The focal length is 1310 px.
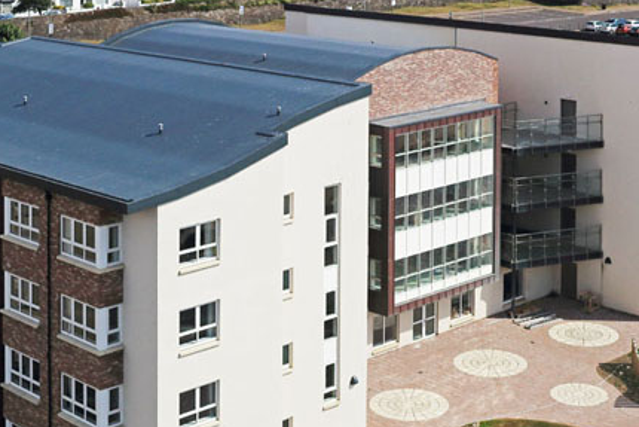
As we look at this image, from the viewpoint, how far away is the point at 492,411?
41945mm

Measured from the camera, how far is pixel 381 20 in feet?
181

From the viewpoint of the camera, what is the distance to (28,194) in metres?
35.3

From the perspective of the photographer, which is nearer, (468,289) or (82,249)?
(82,249)

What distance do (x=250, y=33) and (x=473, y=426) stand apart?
59.4 feet

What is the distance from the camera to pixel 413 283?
4531 cm

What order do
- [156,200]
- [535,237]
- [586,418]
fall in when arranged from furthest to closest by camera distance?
[535,237] > [586,418] > [156,200]

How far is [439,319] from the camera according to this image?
4868 cm

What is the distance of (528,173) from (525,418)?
1347 cm

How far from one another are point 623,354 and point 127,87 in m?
20.0

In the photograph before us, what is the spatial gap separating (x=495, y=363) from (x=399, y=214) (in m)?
6.55

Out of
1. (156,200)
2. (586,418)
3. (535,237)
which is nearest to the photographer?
(156,200)

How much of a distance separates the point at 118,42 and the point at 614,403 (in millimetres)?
23123

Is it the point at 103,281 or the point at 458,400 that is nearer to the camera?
the point at 103,281

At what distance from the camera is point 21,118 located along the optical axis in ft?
130

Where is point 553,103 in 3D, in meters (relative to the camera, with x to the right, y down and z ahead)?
(9.15, -4.29, 51.69)

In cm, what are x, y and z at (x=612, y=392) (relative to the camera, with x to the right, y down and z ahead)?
(977, 593, 4347)

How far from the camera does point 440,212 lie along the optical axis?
4567 cm

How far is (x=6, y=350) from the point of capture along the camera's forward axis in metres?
36.3

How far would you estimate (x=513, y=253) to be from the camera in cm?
4944

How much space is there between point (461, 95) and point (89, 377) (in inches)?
753

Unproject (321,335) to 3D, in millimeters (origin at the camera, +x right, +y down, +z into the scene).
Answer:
(64, 3523, 37865)

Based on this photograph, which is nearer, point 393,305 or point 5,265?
point 5,265
